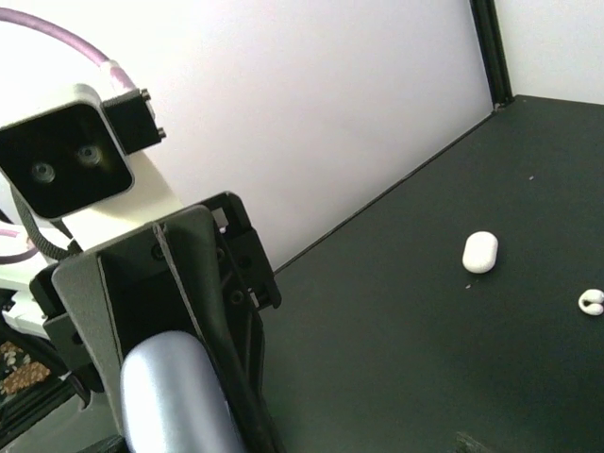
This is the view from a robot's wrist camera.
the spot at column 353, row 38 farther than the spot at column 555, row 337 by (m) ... 0.277
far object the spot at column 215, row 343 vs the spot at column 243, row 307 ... spot at column 243, row 307
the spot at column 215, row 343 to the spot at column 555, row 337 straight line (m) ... 0.437
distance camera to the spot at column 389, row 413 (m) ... 0.462
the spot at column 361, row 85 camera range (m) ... 0.767
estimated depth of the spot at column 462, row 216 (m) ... 0.644
